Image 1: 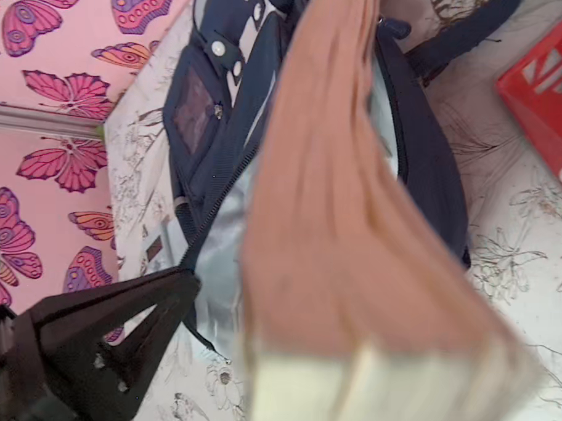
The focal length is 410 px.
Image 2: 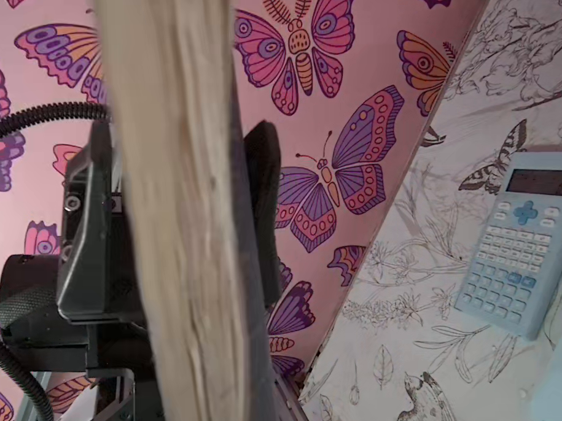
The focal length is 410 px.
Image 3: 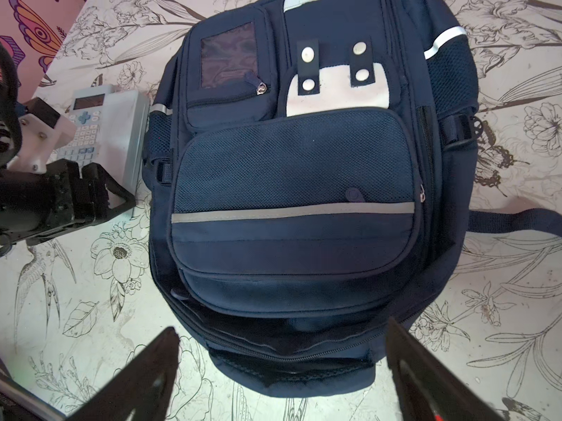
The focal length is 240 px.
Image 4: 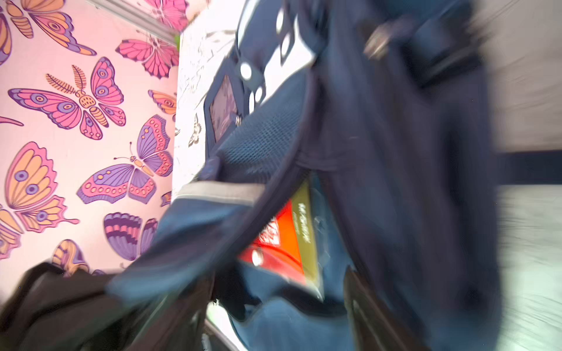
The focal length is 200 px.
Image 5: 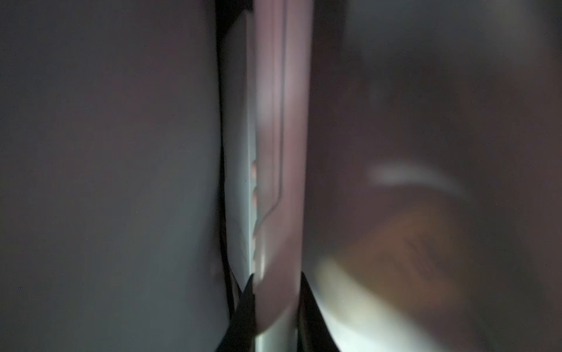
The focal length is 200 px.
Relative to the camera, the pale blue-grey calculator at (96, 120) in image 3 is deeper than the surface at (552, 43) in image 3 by 0.092 metres.
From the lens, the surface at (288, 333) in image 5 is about 0.064 metres away.
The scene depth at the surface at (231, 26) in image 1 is 0.449 metres.
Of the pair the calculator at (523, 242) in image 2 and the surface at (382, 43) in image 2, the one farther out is the surface at (382, 43) in image 2.
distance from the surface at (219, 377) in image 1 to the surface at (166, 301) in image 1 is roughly 0.369 metres
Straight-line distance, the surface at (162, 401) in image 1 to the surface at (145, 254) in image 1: 0.230 metres.
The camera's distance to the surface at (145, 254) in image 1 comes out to 0.760 metres.
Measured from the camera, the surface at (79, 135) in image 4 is 0.509 metres away.
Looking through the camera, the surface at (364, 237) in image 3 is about 0.200 metres away.
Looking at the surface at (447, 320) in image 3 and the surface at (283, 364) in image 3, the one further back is the surface at (447, 320) in image 3.
